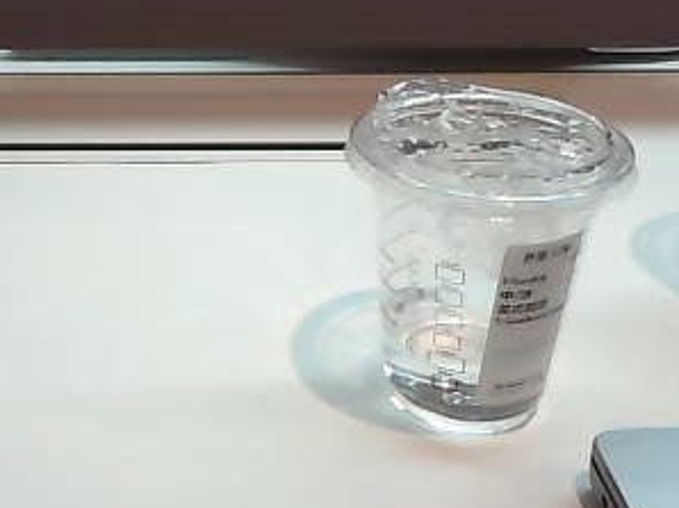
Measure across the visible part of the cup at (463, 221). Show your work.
Physical span ≈ 12.2 cm
Endpoints: (392, 395), (517, 92)
Span in pixels = √((517 − 392)² + (395 − 92)²) = 328 px
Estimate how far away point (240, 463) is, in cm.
36.7
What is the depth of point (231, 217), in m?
0.540
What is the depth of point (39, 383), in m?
0.410
